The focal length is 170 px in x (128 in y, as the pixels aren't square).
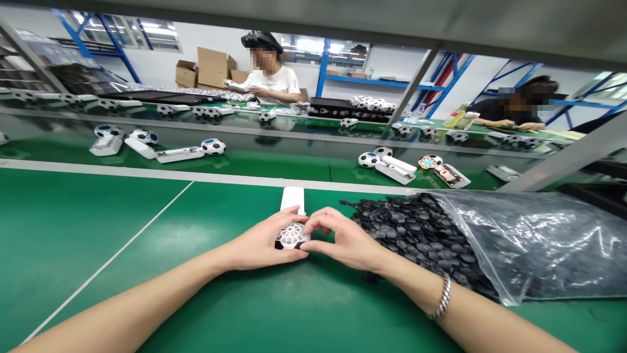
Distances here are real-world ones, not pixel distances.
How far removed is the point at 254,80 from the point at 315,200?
1450mm

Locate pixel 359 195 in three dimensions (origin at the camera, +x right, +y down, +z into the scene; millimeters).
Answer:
(111, 63, 409)

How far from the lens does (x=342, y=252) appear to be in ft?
0.676

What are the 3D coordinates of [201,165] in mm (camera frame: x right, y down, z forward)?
(-346, -45, 501)

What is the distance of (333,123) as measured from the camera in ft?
3.797

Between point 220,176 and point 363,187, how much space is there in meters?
0.353

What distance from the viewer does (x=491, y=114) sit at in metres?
1.441

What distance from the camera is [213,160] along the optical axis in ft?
1.690

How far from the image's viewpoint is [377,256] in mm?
199

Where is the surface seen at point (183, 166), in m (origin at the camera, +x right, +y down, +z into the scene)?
(-0.382, -0.038, 0.474)

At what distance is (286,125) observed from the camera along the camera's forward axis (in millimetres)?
1528

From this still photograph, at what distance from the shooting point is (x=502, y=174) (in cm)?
59.0

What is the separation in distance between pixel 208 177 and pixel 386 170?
0.486 m

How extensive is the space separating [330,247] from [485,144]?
200.7cm

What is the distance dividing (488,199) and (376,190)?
20.5 cm

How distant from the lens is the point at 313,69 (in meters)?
2.927

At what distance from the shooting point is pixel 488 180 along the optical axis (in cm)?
63.8
